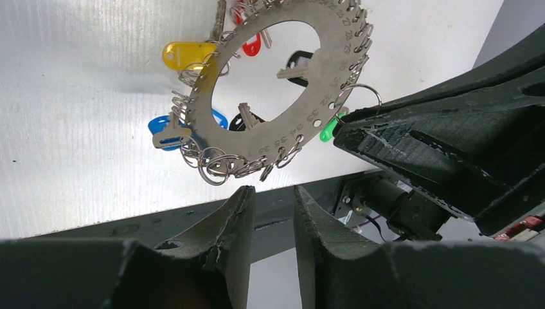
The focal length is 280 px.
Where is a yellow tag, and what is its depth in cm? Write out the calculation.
Pixel: (182, 53)
Edges: (162, 56), (209, 57)
Apparent size = √((209 − 162)² + (57 − 56)²) = 47 px
Actual size ≈ 3.7 cm
Depth = focal length × actual size / apparent size = 280 × 3.7 / 47 = 22.0 cm
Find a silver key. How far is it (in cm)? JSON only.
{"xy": [250, 120], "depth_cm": 17.8}
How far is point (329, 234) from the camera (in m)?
0.082
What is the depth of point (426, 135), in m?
0.136
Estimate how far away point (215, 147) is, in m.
0.178
